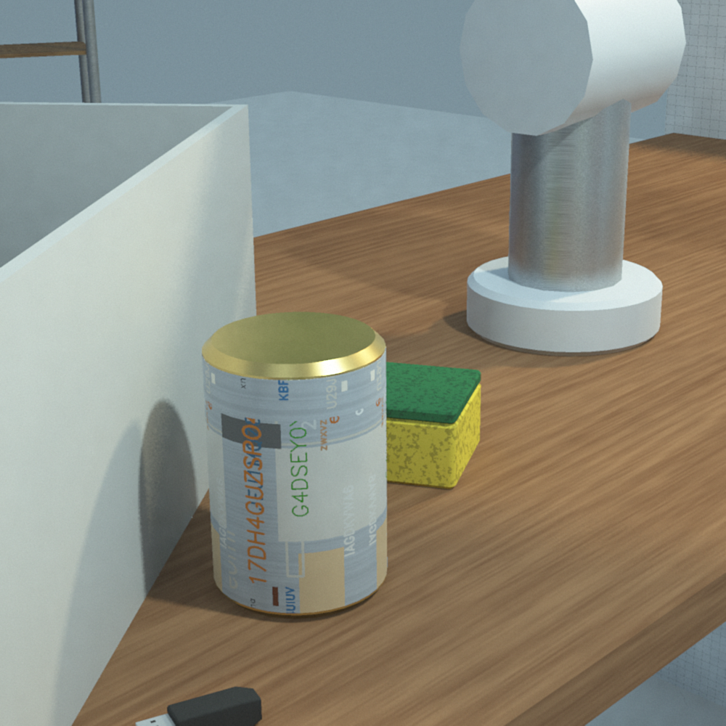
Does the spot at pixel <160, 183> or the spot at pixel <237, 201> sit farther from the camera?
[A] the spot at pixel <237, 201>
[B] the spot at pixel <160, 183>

[A] the spot at pixel <237, 201>

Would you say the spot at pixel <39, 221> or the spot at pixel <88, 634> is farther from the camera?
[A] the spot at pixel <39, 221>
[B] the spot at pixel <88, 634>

[A] the spot at pixel <39, 221>

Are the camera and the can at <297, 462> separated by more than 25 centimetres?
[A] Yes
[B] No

[A] Yes

